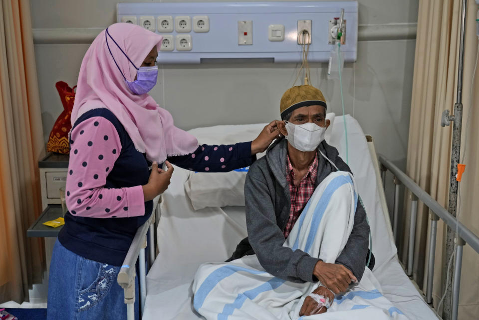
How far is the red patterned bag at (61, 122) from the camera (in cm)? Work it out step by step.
Edge pixels: (65, 82), (57, 153)
Physical span ≈ 38.2 cm
Span in pixels = √((65 - 57)² + (153 - 82)²) = 71 px
Focal length ≈ 500 px
Distance = focal length × physical span / span in pixels = 500 × 38.2 / 71 = 269.0 cm
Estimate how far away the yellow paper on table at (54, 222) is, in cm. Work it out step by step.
Edge pixels: (43, 224), (63, 218)
Physical span ≈ 10.0 cm
Span in pixels = √((63 - 43)² + (224 - 218)²) = 21 px
Distance = focal length × physical span / span in pixels = 500 × 10.0 / 21 = 238.1 cm
